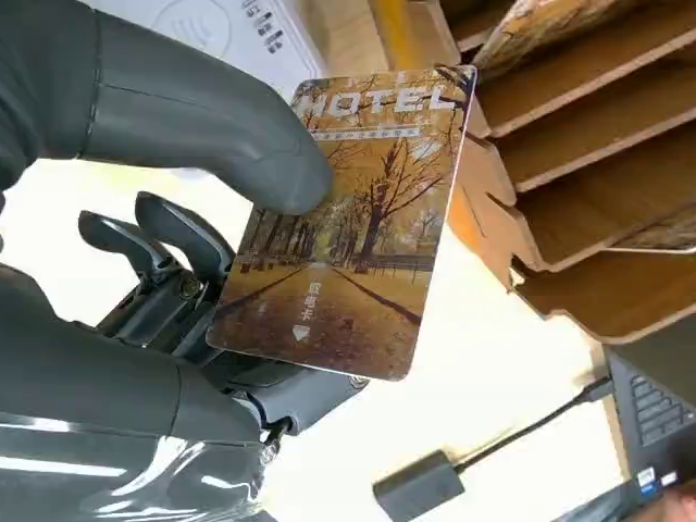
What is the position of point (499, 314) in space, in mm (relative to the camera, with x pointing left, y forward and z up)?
(-111, 349, -40)

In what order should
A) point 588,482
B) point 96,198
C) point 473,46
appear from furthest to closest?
point 588,482 → point 96,198 → point 473,46

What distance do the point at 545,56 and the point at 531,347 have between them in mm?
240

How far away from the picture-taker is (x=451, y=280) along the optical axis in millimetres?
322

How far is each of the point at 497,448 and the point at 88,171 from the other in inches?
15.37

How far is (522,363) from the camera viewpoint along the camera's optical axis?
381 mm

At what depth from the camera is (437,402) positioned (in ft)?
1.25

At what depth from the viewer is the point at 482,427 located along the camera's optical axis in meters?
0.41

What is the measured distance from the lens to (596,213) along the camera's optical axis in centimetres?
18.8

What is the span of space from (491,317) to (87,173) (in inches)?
10.93

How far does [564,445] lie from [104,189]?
1.485 feet

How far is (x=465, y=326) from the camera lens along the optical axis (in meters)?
0.35

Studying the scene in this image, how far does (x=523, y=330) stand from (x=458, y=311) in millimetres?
63

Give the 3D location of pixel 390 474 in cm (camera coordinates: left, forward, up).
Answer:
(-3.7, 41.0, -18.7)

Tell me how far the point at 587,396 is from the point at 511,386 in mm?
72

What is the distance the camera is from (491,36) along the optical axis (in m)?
0.16

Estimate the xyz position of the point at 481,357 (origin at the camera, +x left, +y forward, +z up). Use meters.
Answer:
(-0.102, 0.365, -0.074)

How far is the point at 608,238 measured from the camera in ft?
0.57

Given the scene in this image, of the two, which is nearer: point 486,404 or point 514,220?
point 514,220

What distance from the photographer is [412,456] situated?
406 millimetres

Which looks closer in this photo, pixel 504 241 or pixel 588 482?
pixel 504 241

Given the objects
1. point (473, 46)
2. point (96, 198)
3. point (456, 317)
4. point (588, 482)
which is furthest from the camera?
point (588, 482)

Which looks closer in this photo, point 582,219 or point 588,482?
point 582,219
